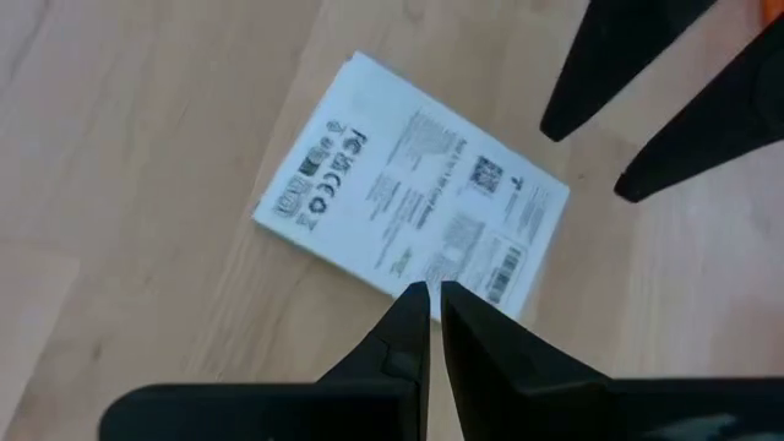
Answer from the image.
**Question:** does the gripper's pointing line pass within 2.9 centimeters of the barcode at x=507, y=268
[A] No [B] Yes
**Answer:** [A] No

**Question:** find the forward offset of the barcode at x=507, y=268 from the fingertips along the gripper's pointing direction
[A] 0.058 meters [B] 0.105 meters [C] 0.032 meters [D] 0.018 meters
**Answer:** [A] 0.058 meters

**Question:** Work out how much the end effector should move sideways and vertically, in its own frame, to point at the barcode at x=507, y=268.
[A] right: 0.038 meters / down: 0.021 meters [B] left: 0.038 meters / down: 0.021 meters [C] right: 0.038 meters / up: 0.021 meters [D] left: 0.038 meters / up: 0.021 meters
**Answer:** [A] right: 0.038 meters / down: 0.021 meters

